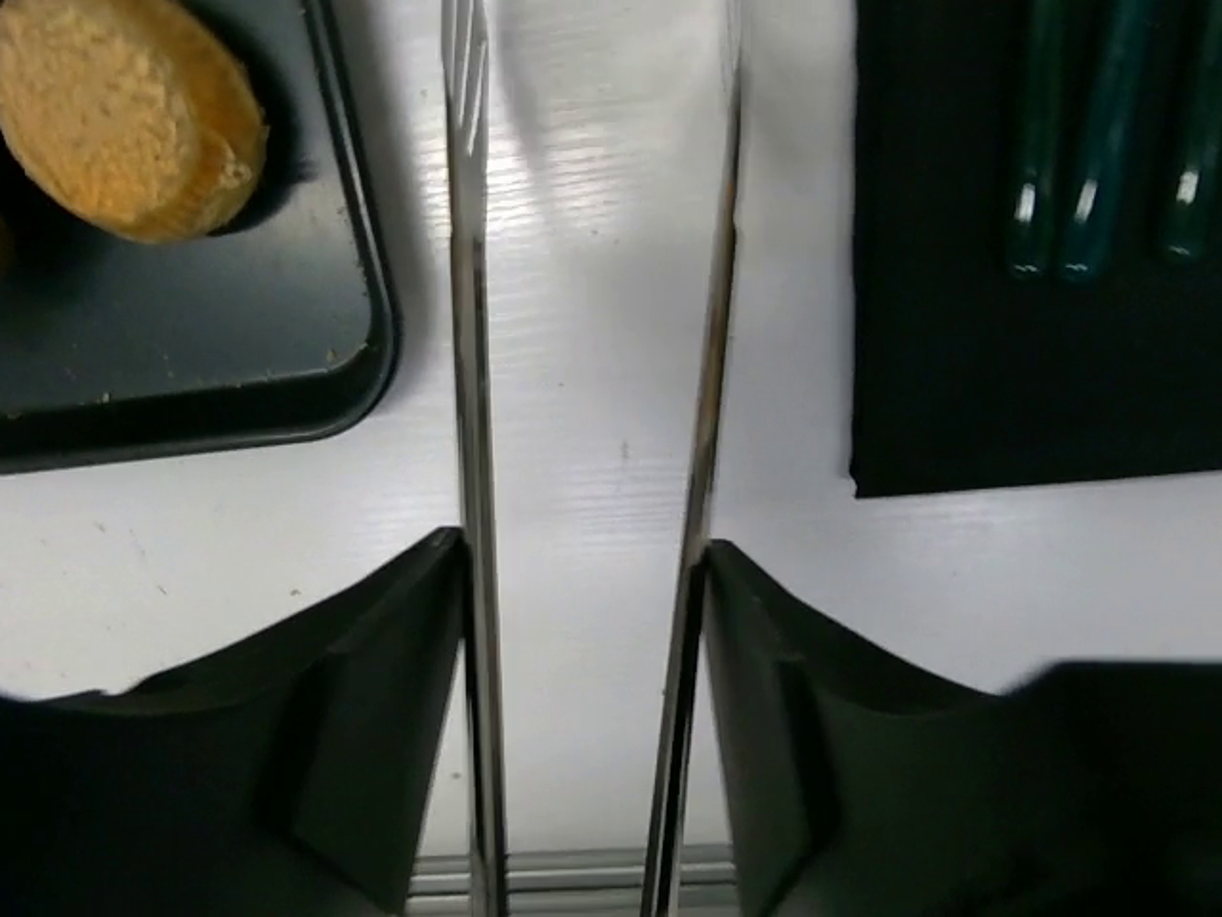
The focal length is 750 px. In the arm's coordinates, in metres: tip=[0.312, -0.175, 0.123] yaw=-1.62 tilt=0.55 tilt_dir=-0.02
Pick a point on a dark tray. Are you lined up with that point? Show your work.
Dark tray: at (231, 365)
Spot straight below the gripper: (601, 409)
Offset right in the picture ≈ -0.125 m
Offset up in the picture ≈ 0.014 m
Picture right, in the arm's axes = (cos(yaw), sin(yaw)) = (cos(-1.62), sin(-1.62)) = (-0.049, -0.999)
Picture up, in the arm's axes = (-sin(yaw), cos(yaw)) = (0.999, -0.049)
Move = offset right × picture right + offset up × picture up = -0.125 × (-0.049, -0.999) + 0.014 × (0.999, -0.049) = (0.020, 0.124) m
Target = tip + move = (0.312, -0.175) + (0.020, 0.124) = (0.332, -0.051) m
Length of the move = √(0.020² + 0.124²) = 0.126 m
Lined up (within 0.02 m)? 0.126 ≥ 0.02, so no
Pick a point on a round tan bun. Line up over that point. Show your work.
Round tan bun: at (125, 115)
Spot straight below the gripper: (601, 409)
Offset right in the picture ≈ -0.119 m
Offset up in the picture ≈ 0.087 m
Picture right, in the arm's axes = (cos(yaw), sin(yaw)) = (cos(-1.62), sin(-1.62)) = (-0.049, -0.999)
Picture up, in the arm's axes = (-sin(yaw), cos(yaw)) = (0.999, -0.049)
Move = offset right × picture right + offset up × picture up = -0.119 × (-0.049, -0.999) + 0.087 × (0.999, -0.049) = (0.093, 0.115) m
Target = tip + move = (0.312, -0.175) + (0.093, 0.115) = (0.405, -0.060) m
Length of the move = √(0.093² + 0.115²) = 0.148 m
Lined up to begin with (within 0.02 m)? 0.148 ≥ 0.02, so no
